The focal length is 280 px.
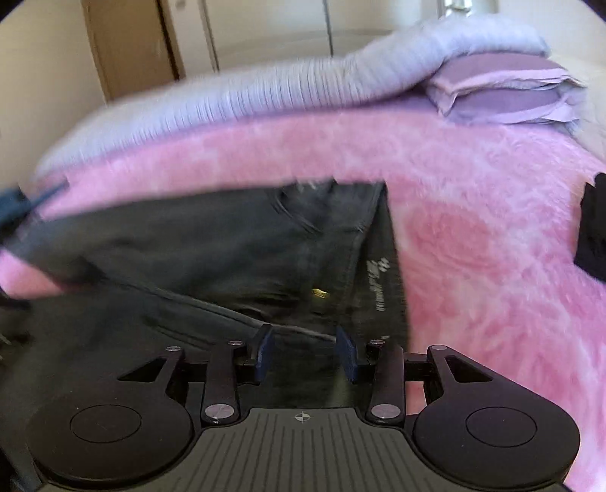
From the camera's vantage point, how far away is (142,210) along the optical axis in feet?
1.288

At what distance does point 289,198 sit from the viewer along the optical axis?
12.20 inches

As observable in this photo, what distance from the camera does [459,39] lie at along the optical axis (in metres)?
0.440

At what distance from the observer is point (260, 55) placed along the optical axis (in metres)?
1.563

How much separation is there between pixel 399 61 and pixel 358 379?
2.314 feet

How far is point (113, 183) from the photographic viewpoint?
1.830ft

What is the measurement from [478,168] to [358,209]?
0.255 m

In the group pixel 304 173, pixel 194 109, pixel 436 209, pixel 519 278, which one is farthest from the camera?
pixel 194 109

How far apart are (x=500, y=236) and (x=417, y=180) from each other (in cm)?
14.7

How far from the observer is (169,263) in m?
0.242

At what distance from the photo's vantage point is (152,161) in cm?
59.3

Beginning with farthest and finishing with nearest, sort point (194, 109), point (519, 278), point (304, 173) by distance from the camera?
point (194, 109) → point (304, 173) → point (519, 278)

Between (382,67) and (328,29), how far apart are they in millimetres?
1358

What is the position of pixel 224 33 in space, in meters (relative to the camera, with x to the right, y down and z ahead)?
(-0.508, -1.540, 1.437)

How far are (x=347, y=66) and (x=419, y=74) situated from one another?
7.28 inches

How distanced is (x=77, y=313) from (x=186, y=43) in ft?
6.760

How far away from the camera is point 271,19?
4.562 feet

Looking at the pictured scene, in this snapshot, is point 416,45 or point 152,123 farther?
point 152,123

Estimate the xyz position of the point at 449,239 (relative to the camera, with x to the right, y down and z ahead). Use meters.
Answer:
(0.154, -0.018, 0.260)

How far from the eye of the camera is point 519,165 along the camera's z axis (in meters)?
0.361

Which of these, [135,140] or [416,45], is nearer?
[416,45]

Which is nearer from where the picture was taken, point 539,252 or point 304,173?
point 539,252

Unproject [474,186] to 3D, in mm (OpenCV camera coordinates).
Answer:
(244, -99, 331)
